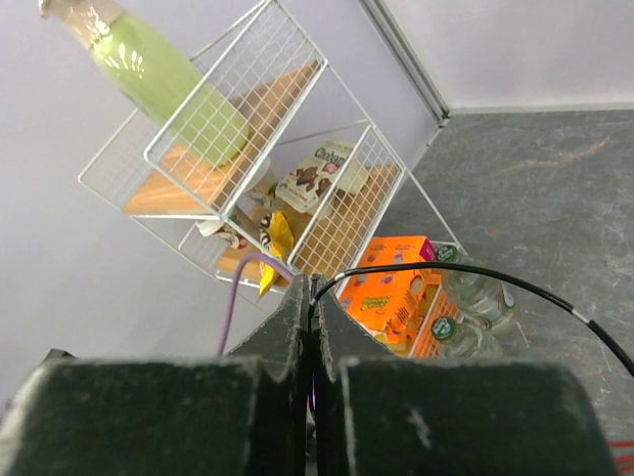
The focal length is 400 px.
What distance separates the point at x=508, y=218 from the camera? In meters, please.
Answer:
0.644 m
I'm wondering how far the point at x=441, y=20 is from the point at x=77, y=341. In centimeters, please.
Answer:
86.5 cm
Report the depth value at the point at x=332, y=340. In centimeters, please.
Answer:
8.8 cm
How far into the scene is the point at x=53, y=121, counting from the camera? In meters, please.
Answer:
0.572 m
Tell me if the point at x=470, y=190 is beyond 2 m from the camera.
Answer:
no
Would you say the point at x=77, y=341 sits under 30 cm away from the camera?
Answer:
no
